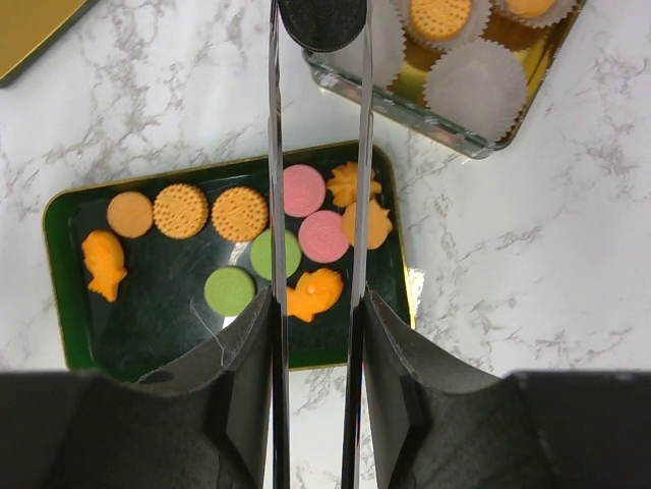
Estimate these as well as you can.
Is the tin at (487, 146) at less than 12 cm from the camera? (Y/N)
N.

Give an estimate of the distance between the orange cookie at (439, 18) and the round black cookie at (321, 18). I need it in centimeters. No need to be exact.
Roughly 17 cm.

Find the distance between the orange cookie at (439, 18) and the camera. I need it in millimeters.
Roughly 313 mm.

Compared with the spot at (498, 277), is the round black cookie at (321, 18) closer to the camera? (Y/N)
Y.

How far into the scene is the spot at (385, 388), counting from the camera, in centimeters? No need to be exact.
Roughly 9 cm.

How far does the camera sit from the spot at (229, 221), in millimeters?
Roughly 343 mm.

